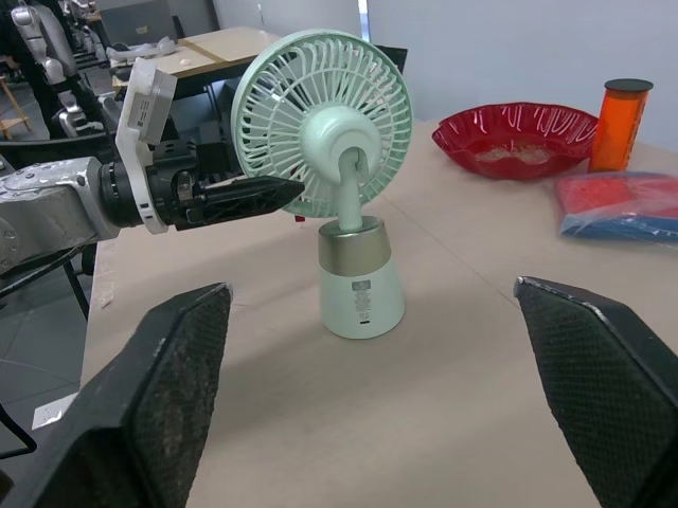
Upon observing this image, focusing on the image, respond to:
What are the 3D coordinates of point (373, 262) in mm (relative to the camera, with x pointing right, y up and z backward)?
(27, -6, -336)

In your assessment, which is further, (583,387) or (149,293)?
(149,293)

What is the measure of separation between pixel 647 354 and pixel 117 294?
0.508 meters

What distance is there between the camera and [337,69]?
287mm

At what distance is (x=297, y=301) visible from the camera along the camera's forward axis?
418 mm

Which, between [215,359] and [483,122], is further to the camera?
[483,122]

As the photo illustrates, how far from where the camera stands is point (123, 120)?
27.1 centimetres

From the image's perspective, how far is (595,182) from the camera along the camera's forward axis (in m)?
0.475

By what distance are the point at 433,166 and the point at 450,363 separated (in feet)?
1.216

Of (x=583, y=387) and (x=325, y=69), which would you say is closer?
(x=583, y=387)

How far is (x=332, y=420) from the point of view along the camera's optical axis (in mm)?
303

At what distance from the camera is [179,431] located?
0.226ft

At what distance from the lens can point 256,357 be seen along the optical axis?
364 mm

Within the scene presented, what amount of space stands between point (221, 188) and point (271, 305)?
15.7cm

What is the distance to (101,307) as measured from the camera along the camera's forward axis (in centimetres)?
45.5

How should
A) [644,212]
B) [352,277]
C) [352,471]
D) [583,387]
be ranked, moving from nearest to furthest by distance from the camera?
[583,387] < [352,471] < [352,277] < [644,212]

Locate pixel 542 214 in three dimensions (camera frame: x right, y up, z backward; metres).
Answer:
(0.238, 0.049, -0.484)

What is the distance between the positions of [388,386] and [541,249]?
23.3 centimetres

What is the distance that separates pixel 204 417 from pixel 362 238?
0.256 metres

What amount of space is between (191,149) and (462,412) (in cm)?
27.2

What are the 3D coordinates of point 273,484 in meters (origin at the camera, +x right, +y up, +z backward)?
(-0.044, -0.151, -0.272)

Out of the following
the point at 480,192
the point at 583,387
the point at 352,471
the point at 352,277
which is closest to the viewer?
the point at 583,387

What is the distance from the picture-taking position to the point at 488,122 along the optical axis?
66.1cm
